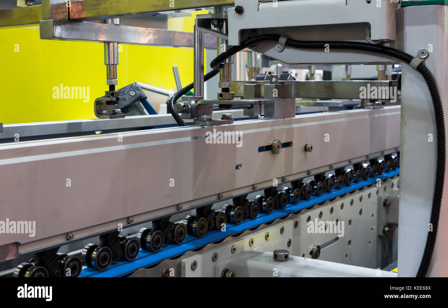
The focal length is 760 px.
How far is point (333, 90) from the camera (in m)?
1.669
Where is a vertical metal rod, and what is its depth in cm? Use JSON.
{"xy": [199, 62], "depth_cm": 155.6}
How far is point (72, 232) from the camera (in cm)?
128.8
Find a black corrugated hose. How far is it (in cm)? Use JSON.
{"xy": [389, 53], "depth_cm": 123.7}
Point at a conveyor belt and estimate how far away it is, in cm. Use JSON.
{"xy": [229, 231], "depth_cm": 162.9}
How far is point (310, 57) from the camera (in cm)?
137.1
